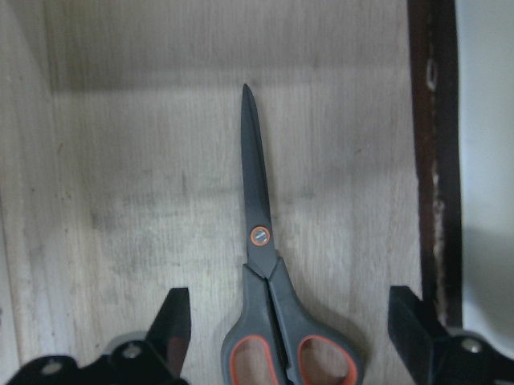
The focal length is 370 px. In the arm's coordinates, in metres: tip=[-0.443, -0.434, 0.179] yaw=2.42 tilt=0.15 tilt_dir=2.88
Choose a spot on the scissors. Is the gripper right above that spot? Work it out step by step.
Scissors: at (274, 320)
Spot straight below the gripper: (271, 295)
Gap right in the picture: about 0.001 m
Gap up in the picture: about -0.015 m
Picture right, in the arm's axes = (cos(yaw), sin(yaw)) = (cos(2.42), sin(2.42)) = (-0.751, 0.661)
Picture up, in the arm's axes = (-sin(yaw), cos(yaw)) = (-0.661, -0.751)
Move = gap right * picture right + gap up * picture up = 0.001 * (-0.751, 0.661) + (-0.015) * (-0.661, -0.751) = (0.009, 0.012) m
Goal = tip + move = (-0.443, -0.434) + (0.009, 0.012) = (-0.434, -0.422) m
Distance to move = sqrt(0.009^2 + 0.012^2) = 0.015 m
Lined up (within 0.02 m)? 0.015 < 0.02, so yes
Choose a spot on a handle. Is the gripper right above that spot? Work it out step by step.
Handle: at (300, 328)
Spot straight below the gripper: (271, 295)
Gap right in the picture: about 0.016 m
Gap up in the picture: about -0.019 m
Picture right, in the arm's axes = (cos(yaw), sin(yaw)) = (cos(2.42), sin(2.42)) = (-0.751, 0.661)
Picture up, in the arm's axes = (-sin(yaw), cos(yaw)) = (-0.661, -0.751)
Move = gap right * picture right + gap up * picture up = 0.016 * (-0.751, 0.661) + (-0.019) * (-0.661, -0.751) = (0.001, 0.025) m
Goal = tip + move = (-0.443, -0.434) + (0.001, 0.025) = (-0.442, -0.409) m
Distance to move = sqrt(0.001^2 + 0.025^2) = 0.025 m
Lined up (within 0.02 m)? 0.025 >= 0.02, so no
